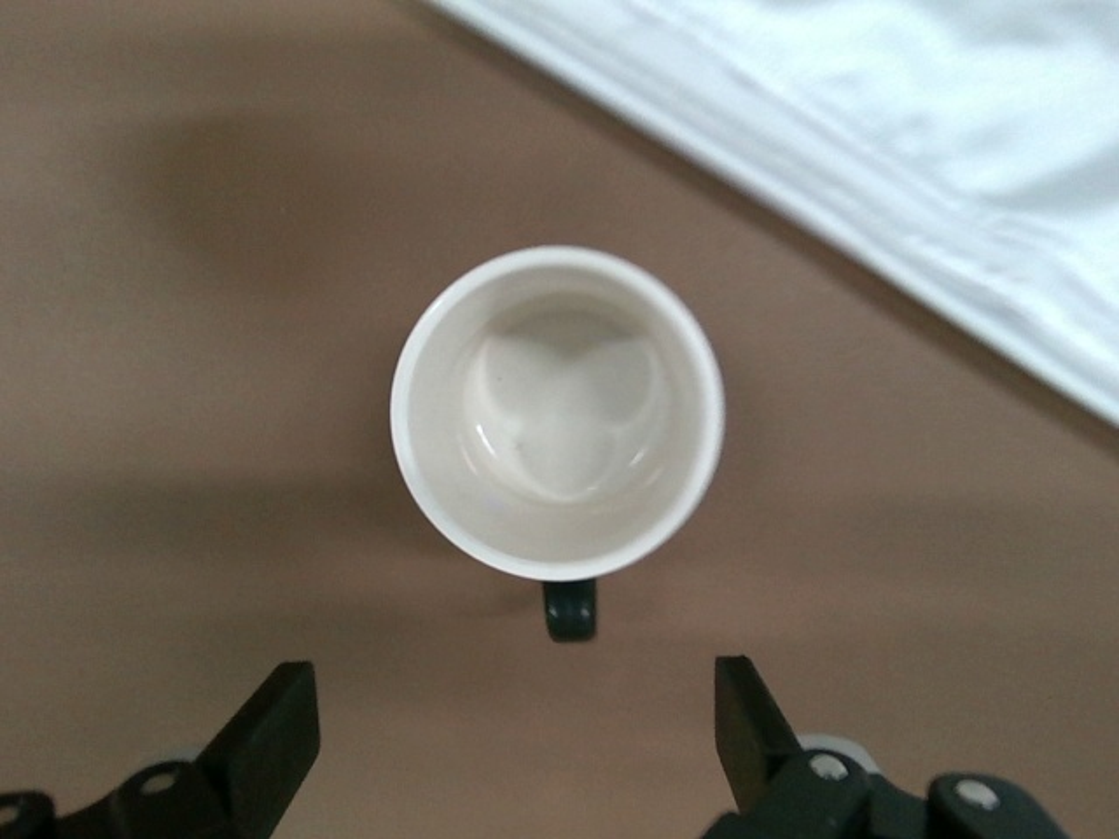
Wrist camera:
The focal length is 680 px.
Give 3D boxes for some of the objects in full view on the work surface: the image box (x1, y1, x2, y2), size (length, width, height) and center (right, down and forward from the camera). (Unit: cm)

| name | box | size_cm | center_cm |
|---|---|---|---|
| white mug | [390, 246, 724, 584] | [10.2, 9.9, 7.9] | [0.2, -0.4, 24.0] |

